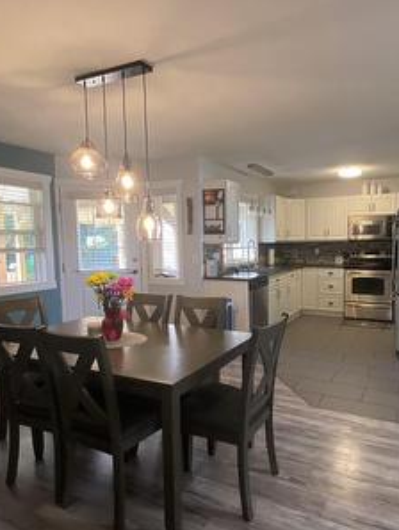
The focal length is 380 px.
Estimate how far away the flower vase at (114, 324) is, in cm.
243.8
